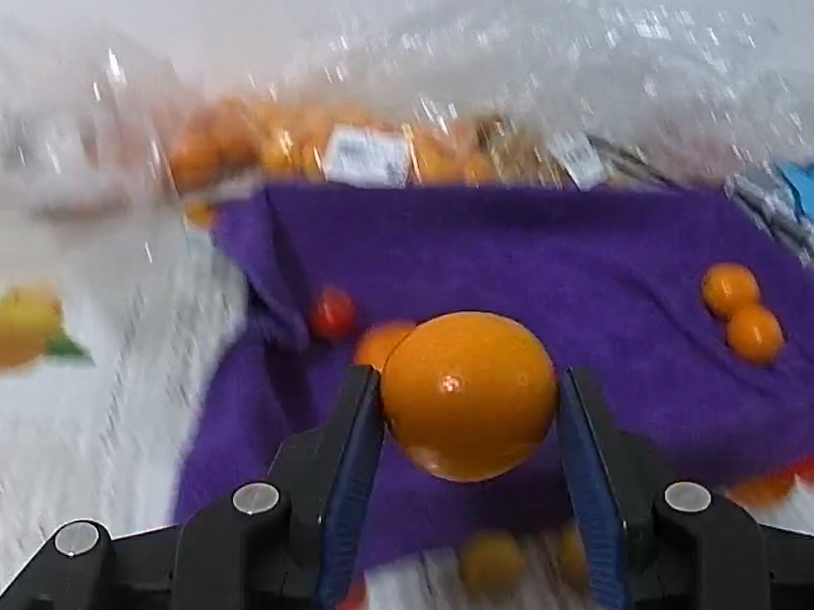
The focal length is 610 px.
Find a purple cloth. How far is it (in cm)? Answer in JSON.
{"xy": [603, 271], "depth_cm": 36.9}
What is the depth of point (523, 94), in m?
0.474
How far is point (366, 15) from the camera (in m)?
0.453
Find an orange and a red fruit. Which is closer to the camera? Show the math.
Orange: at (470, 382), depth ≈ 10.7 cm
Red fruit: at (333, 320), depth ≈ 27.7 cm
Comparison: 10.7 < 27.7
Closer to the camera: orange
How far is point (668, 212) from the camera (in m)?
0.409
